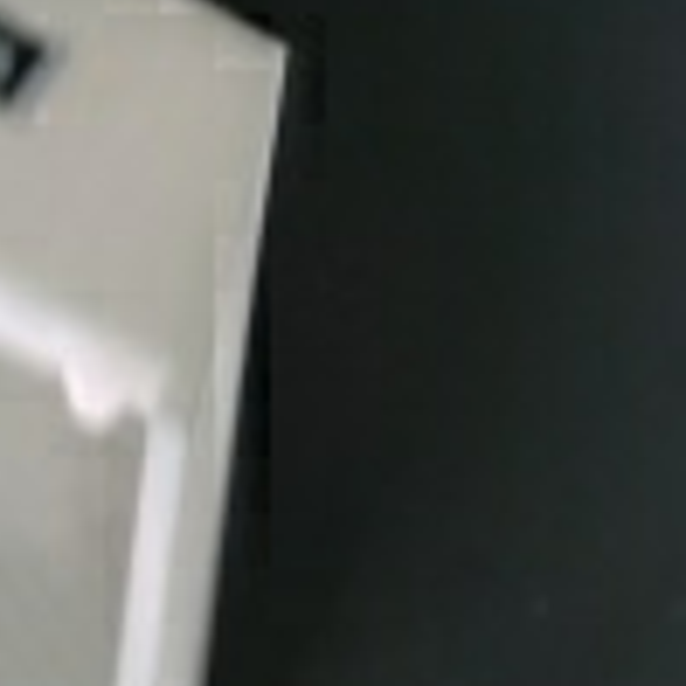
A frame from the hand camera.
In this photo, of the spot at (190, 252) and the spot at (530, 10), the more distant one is the spot at (530, 10).
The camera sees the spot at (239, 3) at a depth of 20.2 centimetres.
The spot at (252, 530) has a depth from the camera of 22.3 centimetres.
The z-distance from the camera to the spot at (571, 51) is 20.0 centimetres.
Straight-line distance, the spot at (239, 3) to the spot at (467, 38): 4.2 centimetres.
